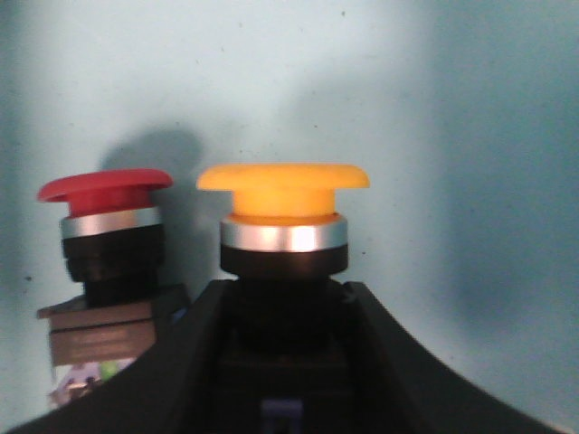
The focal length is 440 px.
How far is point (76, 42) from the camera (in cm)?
17.4
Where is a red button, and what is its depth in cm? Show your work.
Position in the image: (107, 190)
Edges: (102, 171), (108, 212)
Span in the image = √((108 - 102)² + (212 - 171)²) = 41 px
Real span ≈ 1.2 cm
Depth = focal length · real span / span in the image = 440 · 1.2 / 41 = 12.9 cm
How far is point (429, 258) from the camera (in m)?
0.16
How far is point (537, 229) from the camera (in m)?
0.15
